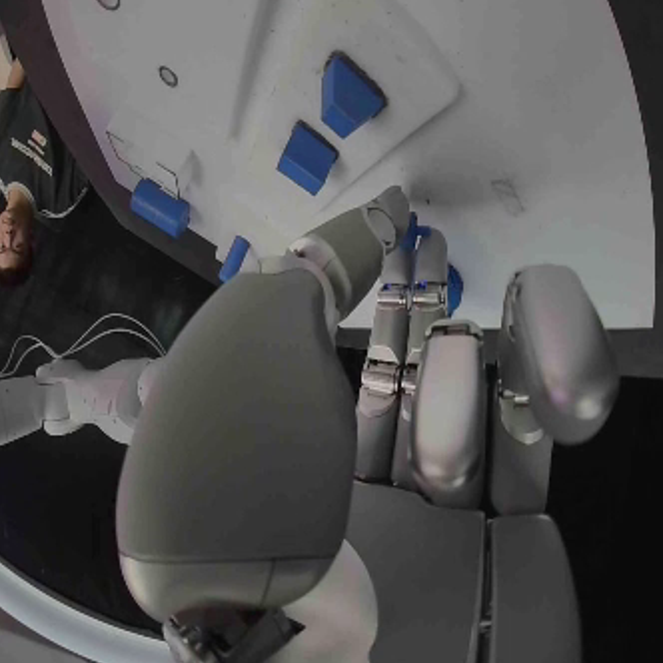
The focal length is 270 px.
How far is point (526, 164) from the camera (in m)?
0.086
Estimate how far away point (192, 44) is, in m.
0.085
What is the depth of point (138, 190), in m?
0.221
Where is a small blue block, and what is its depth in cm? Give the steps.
Location: (306, 158)
Edges: (286, 144), (329, 174)
Apparent size = sqrt((329 - 286)^2 + (174 - 144)^2) = 52 px
Physical size: about 2.1 cm
Distance = focal length * physical size / apparent size = 270 * 2.1 / 52 = 10.9 cm
